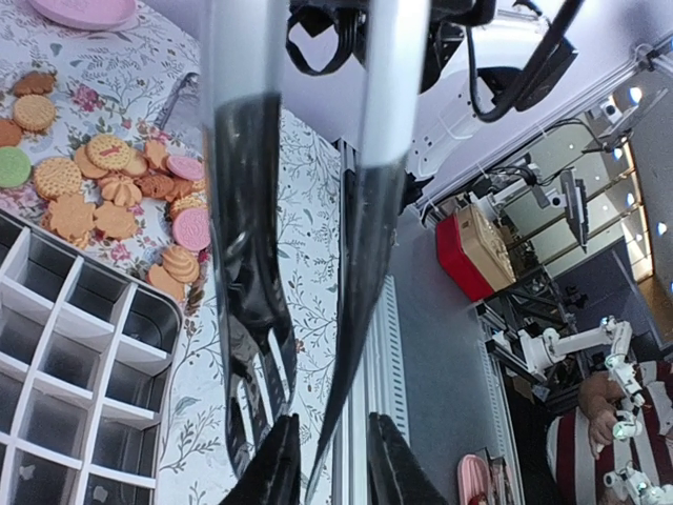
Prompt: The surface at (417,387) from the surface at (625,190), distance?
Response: about 524.2 cm

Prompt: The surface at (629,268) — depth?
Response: about 280.2 cm

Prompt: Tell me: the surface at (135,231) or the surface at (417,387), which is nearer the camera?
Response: the surface at (135,231)

